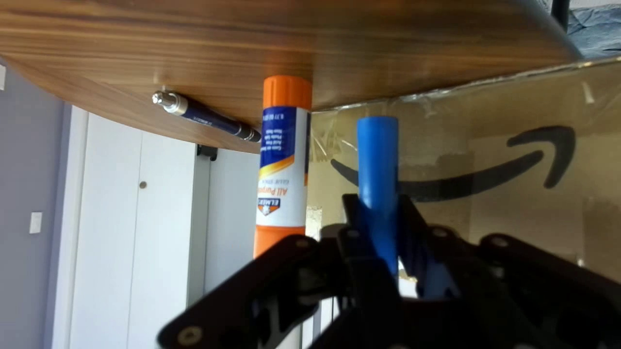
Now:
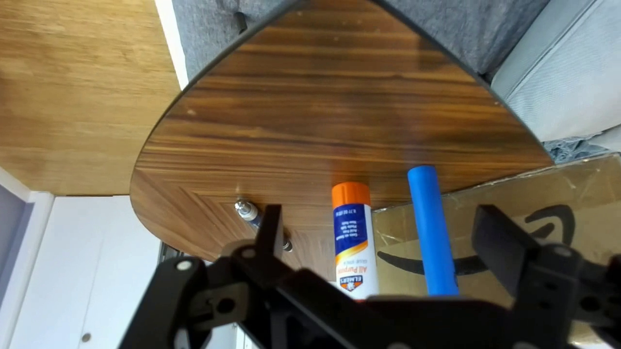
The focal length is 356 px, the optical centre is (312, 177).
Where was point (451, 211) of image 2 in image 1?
[419, 118]
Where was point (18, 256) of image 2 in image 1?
[73, 111]
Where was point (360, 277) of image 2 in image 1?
[277, 201]
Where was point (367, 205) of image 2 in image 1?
[301, 109]
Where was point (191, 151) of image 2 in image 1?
[39, 33]
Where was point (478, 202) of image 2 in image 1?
[455, 111]
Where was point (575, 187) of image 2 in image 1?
[593, 101]
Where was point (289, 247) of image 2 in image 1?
[256, 138]
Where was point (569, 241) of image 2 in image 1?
[556, 179]
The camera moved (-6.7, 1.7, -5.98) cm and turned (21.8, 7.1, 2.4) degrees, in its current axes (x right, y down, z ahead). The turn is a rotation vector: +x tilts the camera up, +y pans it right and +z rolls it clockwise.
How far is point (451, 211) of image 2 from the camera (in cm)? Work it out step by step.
Same point in image 1: (419, 118)
Lens distortion: small
Without the rotation = (419, 118) rotated by (-21.8, -7.1, -2.4) degrees = (373, 252)
Parallax in x = 373 - 451 = -78 px
Pixels from centre = 373 - 312 = 61 px
Depth = (focal length * move right - pixels from centre * move ahead) / parallax = (356 * (-6.7) - 61 * (-5.98)) / (-78) = (-2385.2 - (-364.78)) / (-78) = -2020.42 / (-78) = 25.9 cm
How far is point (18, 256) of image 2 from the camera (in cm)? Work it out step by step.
Same point in image 1: (73, 111)
Lens distortion: small
Without the rotation = (73, 111) rotated by (-21.8, -7.1, -2.4) degrees = (0, 261)
Parallax in x = 0 - 18 = -18 px
Pixels from centre = 0 - 312 = -312 px
Depth = (focal length * move right - pixels from centre * move ahead) / parallax = (356 * (-6.7) - (-312) * (-5.98)) / (-18) = (-2385.2 - 1865.76) / (-18) = -4250.96 / (-18) = 236.2 cm
